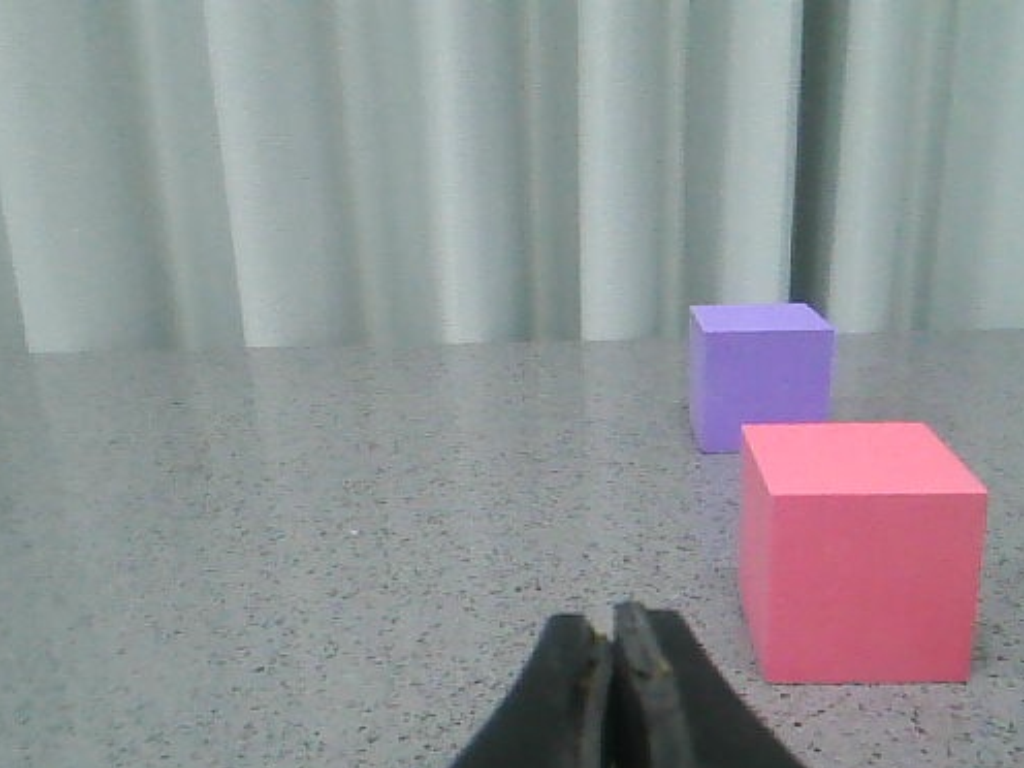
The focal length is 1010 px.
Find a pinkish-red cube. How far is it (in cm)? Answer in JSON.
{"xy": [861, 515], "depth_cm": 27.8}
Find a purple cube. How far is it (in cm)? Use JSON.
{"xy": [760, 360], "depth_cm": 46.7}
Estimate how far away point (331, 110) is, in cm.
65.6
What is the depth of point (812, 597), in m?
0.288
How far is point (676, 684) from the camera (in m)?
0.098
